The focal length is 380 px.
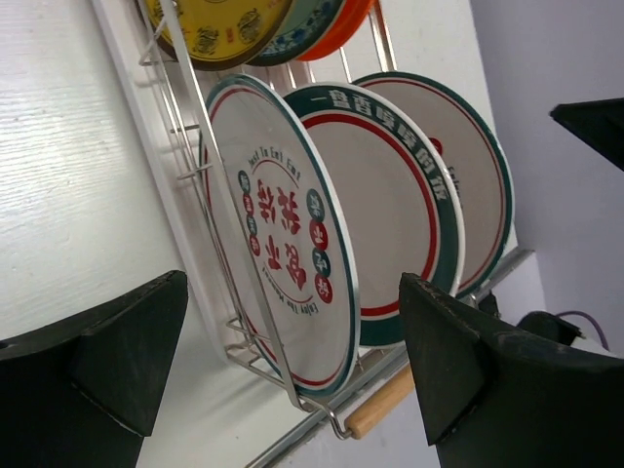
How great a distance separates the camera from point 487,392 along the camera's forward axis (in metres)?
0.076

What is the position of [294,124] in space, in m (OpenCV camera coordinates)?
(-0.004, -0.049, 0.165)

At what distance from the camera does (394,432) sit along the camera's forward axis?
1.688ft

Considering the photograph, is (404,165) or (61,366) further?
(404,165)

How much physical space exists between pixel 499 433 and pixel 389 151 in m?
0.197

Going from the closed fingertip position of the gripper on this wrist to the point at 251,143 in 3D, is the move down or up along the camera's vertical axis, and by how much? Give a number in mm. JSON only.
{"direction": "up", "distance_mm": 70}

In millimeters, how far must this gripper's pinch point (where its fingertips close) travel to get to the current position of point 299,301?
92

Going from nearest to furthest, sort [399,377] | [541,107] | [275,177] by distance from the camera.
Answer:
[275,177] < [399,377] < [541,107]

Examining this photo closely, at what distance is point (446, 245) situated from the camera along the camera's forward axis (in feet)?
0.752

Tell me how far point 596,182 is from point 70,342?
2.668ft

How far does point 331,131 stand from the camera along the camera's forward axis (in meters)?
0.271

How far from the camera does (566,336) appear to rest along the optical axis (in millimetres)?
504

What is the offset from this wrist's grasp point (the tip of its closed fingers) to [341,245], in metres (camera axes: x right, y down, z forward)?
(0.021, -0.014, 0.013)

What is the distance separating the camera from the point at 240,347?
353 millimetres

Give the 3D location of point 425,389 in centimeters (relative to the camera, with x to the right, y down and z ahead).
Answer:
(3.7, 4.6, 11.5)

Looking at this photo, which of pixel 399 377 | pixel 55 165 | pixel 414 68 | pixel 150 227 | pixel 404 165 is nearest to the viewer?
pixel 404 165

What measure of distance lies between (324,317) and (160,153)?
8.16 inches

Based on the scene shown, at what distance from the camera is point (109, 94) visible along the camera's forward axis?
0.311 metres

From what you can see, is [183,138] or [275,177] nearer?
[275,177]

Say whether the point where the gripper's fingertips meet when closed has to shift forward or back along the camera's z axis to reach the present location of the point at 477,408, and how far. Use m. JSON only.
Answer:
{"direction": "back", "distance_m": 0.069}

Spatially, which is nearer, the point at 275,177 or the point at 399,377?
the point at 275,177

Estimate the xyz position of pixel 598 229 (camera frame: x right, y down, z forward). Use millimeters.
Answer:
(531, -15, 684)

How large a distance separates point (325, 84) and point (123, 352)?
0.660 ft

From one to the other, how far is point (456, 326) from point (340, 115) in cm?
19.5

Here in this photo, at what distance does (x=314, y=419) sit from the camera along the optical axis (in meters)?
0.435

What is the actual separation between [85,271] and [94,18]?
204 mm

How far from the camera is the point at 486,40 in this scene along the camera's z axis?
70.1 centimetres
